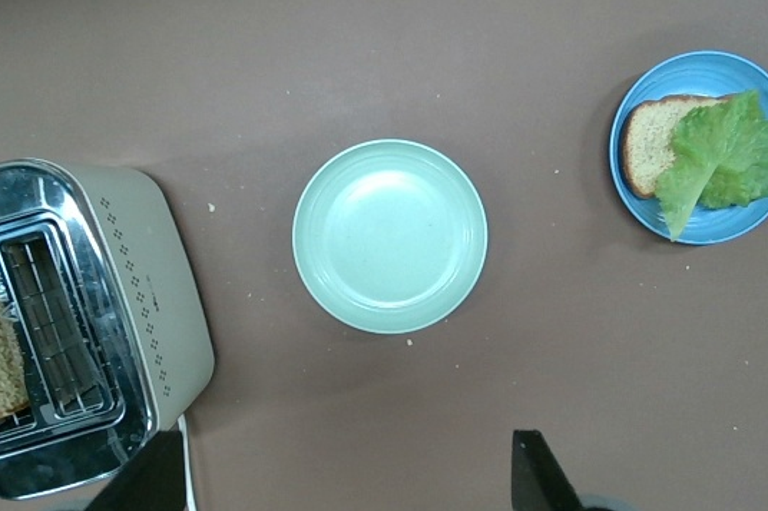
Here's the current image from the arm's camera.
In the wrist camera image, does the plate at pixel (389, 226) need to be moved right or left to be at the toaster?
[a] right [b] left
[b]
Is the plate at pixel (389, 226) too wide for the jaws at an opening of 83 mm?
[a] Yes [b] No
[a]
